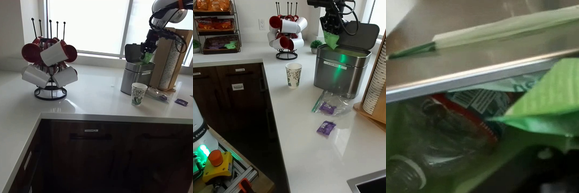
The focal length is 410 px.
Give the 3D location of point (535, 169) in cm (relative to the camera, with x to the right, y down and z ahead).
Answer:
(1.5, 2.0, 11.3)

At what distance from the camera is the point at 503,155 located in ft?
1.002

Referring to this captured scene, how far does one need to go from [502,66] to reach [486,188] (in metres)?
0.101

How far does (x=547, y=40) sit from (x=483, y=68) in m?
0.037

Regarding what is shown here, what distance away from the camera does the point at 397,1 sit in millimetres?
408

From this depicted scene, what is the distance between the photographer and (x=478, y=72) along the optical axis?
0.666 feet

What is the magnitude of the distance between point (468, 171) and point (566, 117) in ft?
0.552

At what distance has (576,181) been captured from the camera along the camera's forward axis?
0.383 ft

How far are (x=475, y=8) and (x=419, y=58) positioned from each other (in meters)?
0.079

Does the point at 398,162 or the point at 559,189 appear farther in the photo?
the point at 398,162

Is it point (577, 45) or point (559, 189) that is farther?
point (577, 45)

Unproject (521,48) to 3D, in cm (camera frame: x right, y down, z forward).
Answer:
(2.0, -2.5, 21.1)

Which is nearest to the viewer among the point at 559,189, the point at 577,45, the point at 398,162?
the point at 559,189

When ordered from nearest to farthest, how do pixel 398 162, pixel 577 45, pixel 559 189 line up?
1. pixel 559 189
2. pixel 577 45
3. pixel 398 162

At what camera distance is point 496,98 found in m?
0.311

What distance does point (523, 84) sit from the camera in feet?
0.705

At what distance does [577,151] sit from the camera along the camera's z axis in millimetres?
127

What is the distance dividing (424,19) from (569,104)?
0.202 metres

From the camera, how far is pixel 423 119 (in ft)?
0.984

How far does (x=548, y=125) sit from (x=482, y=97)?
6.68 inches

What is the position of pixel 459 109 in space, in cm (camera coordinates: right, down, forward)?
(-1.5, 0.9, 29.9)

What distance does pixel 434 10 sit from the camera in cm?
32.7
